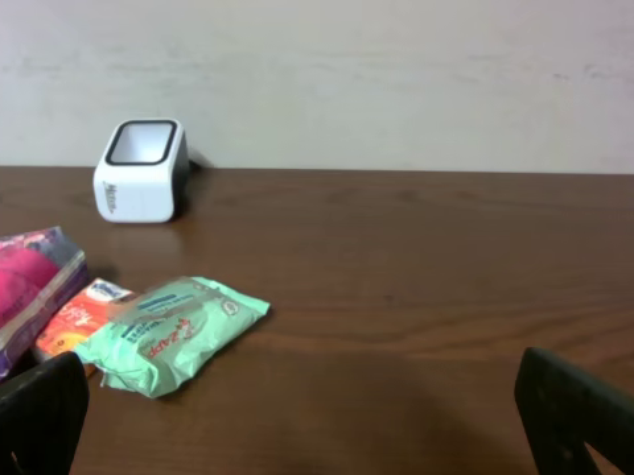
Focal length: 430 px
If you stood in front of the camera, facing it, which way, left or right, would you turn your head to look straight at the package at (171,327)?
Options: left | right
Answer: right
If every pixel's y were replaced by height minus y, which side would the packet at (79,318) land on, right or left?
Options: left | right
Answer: left
